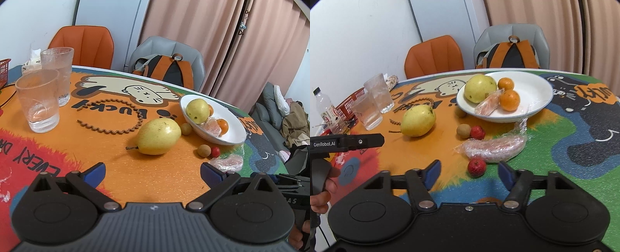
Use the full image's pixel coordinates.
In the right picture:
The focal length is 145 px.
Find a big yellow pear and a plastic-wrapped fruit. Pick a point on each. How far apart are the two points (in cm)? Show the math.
Big yellow pear: pixel (418, 120), depth ~ 26.0 cm
Plastic-wrapped fruit: pixel (494, 148), depth ~ 20.0 cm
Gap in the image plane ~ 13.8 cm
Depth gap = 26.0 - 20.0 = 6.0 cm
Straight-line distance = sqrt(gap in the image plane**2 + depth gap**2) = sqrt(13.8**2 + 6.0**2) = 15.0 cm
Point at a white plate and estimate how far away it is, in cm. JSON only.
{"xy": [537, 91], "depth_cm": 29.3}
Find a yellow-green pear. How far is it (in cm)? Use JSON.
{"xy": [479, 88], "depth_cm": 28.6}
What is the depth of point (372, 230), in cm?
3.3
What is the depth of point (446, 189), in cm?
19.0
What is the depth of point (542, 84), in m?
0.28
